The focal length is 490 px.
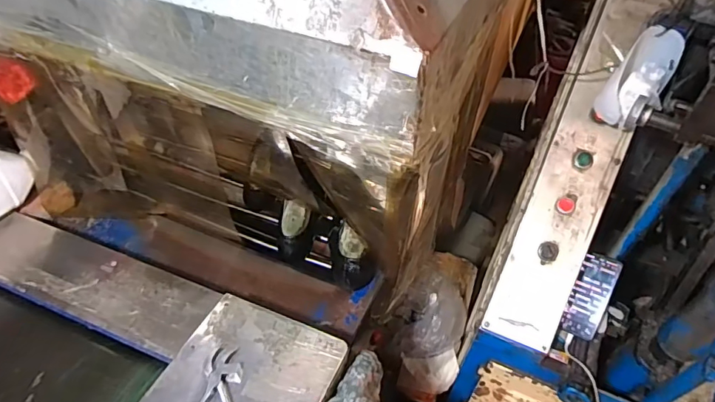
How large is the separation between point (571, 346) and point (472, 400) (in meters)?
0.280

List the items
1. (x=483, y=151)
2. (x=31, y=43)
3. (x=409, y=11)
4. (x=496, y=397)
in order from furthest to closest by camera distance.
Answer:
(x=483, y=151)
(x=496, y=397)
(x=31, y=43)
(x=409, y=11)

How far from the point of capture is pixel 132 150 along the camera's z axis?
2.787 ft

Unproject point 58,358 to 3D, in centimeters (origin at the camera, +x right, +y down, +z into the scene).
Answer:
(-44.1, 23.3, 71.4)

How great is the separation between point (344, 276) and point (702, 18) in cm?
69.3

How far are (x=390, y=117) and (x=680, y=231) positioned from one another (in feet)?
3.163

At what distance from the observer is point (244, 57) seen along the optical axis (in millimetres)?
600

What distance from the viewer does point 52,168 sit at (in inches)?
36.64

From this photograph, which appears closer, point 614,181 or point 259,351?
point 259,351

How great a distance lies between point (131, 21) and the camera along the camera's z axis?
0.632 meters

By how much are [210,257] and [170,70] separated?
373 millimetres

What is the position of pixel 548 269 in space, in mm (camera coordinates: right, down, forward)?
(349, 127, 882)

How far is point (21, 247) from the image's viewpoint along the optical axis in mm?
887

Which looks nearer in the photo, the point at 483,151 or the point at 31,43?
the point at 31,43

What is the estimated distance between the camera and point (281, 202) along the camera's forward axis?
3.316 ft

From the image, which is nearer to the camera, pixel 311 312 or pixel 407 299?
pixel 311 312

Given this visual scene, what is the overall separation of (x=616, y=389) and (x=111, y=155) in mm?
1076

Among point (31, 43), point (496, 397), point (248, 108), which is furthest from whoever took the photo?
point (496, 397)

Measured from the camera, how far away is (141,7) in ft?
2.002

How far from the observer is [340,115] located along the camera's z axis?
0.603 m

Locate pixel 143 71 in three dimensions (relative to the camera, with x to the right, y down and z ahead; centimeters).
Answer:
(-29.7, -17.8, 69.6)

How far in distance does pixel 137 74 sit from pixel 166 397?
45.1cm

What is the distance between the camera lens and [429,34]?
521mm
